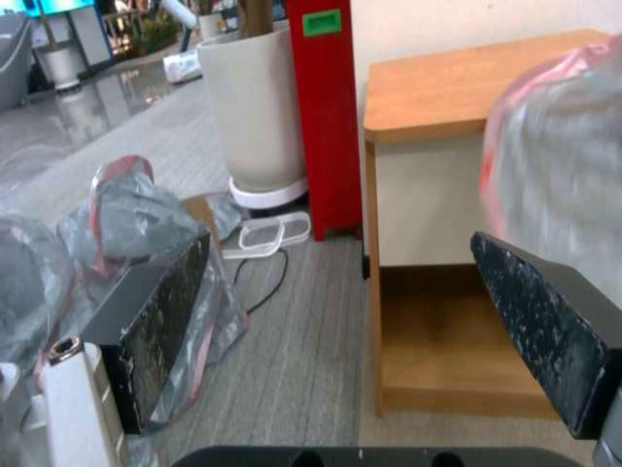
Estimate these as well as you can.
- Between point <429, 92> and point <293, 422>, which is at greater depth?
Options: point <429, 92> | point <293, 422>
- point <293, 422>
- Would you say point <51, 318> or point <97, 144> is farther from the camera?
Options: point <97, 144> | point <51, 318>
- point <97, 144>
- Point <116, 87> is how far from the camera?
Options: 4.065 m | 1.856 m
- 4.065 m
